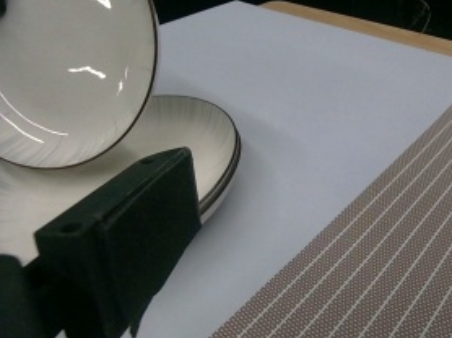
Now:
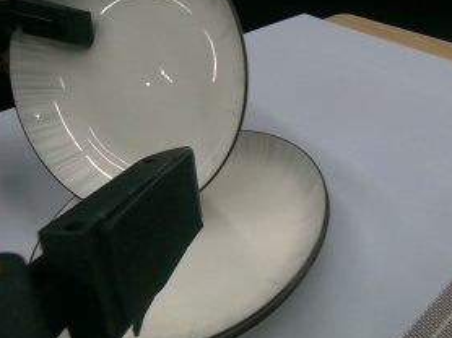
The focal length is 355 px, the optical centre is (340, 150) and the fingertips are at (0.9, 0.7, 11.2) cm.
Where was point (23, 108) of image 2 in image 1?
out of view
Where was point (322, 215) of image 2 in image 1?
[230, 156]
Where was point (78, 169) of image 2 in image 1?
[0, 133]
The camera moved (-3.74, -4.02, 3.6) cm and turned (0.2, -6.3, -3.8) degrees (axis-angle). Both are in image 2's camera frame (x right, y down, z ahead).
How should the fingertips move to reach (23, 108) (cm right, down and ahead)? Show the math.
Same point in image 1: out of view, so can't triangulate
Depth ≈ 24.0 cm
Right of the camera ≈ -21.7 cm
Down from the camera ≈ -2.9 cm
Offset = (right, down, depth) - fingertips = (-21.7, -2.9, 24.0) - (0.9, 0.7, 11.2) = (-22.6, -3.6, 12.8) cm
Between the fingers? no
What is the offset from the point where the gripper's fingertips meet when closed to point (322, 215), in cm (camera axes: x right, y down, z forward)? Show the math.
Same point in image 1: (230, 156)
Lens distortion: small
Corrected for the turn = (230, 156) rotated by (-0.2, 6.3, 3.8) degrees = (271, 151)
Parallax in y = 151 - 215 = -64 px
Pixels from centre = 151 - 150 = 1 px
Depth = (focal length · move down - pixels from centre · move ahead) / parallax = (355 · (-4.02) - 1 · 3.6) / (-64) = (-1427.1 - 3.6) / (-64) = -1430.7 / (-64) = 22.4 cm
Right of the camera = (x - centre x) · depth / focal length = (322 - 340) · 22.4 / 355 = -1.1 cm
Down from the camera = (y - centre y) · depth / focal length = (215 - 150) · 22.4 / 355 = 4.1 cm
Offset = (right, down, depth) - fingertips = (-1.1, 4.1, 22.4) - (0.9, 0.7, 11.2) = (-2.0, 3.4, 11.2) cm
Between the fingers? no
